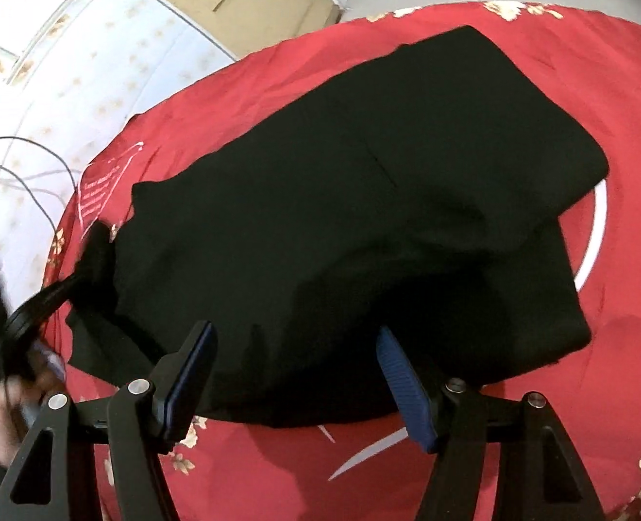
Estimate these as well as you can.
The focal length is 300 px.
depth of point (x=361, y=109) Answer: From the viewpoint of this photo, point (x=361, y=109) is 5.6 in away.
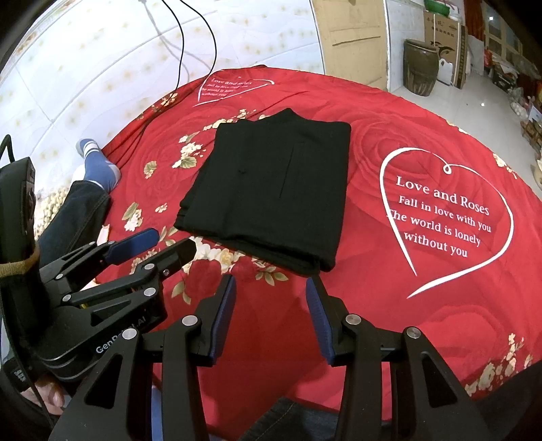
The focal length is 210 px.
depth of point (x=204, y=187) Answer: From the viewpoint of this photo, point (x=204, y=187) is 9.7 in away.
